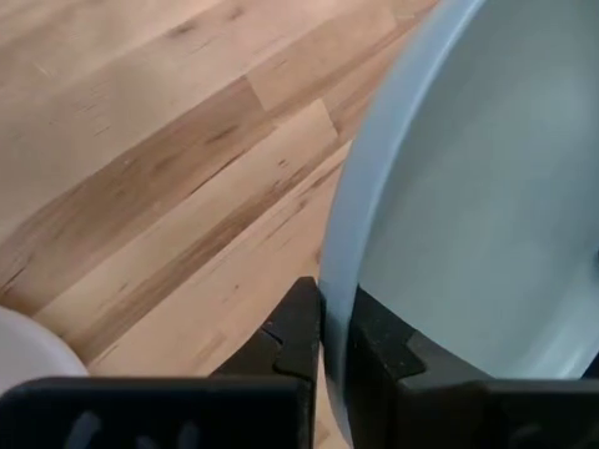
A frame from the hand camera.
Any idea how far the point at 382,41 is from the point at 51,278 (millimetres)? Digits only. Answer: 302
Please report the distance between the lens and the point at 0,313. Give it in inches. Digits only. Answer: 7.8
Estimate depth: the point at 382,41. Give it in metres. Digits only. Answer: 0.341
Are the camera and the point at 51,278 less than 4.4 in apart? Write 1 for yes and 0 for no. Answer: 0
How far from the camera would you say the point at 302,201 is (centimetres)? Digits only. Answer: 31.5
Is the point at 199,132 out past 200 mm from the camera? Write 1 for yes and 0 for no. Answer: 1
